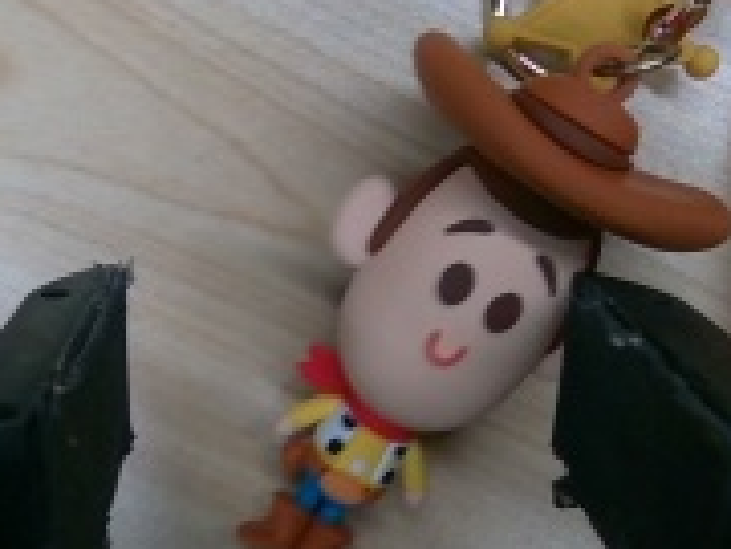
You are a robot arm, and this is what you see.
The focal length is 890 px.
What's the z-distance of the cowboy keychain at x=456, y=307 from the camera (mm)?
The cowboy keychain at x=456, y=307 sits about 96mm away.

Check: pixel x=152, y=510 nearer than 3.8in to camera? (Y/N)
N

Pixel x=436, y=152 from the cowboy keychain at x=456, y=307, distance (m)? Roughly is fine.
0.03m

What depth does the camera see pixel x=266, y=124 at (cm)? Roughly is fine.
Somewhere near 12cm.

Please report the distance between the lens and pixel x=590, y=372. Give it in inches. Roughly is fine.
Looks like 4in.

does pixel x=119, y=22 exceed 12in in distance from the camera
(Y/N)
N

